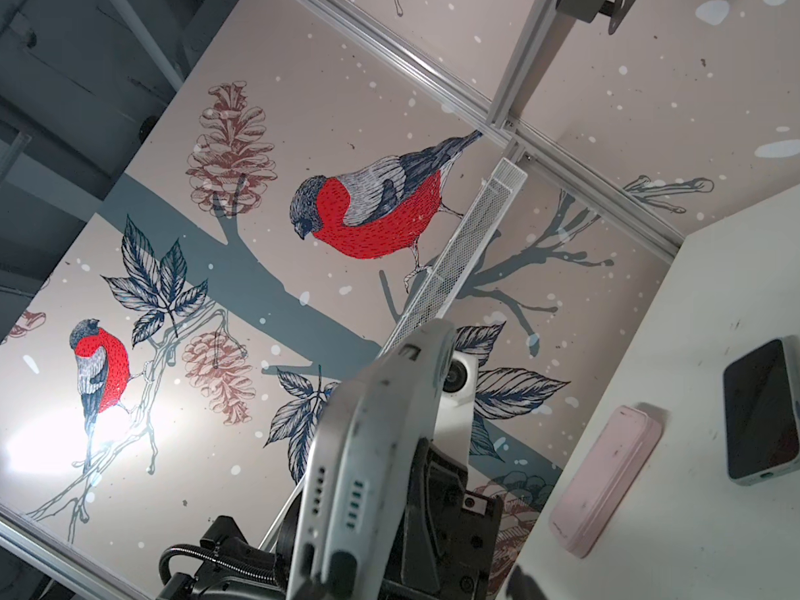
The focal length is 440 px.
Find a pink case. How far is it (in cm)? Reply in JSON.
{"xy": [623, 446], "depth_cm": 59.3}
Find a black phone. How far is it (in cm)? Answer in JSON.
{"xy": [768, 441], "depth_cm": 42.1}
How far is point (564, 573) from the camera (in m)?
0.611
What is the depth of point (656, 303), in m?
0.786
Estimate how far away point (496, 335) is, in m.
0.853
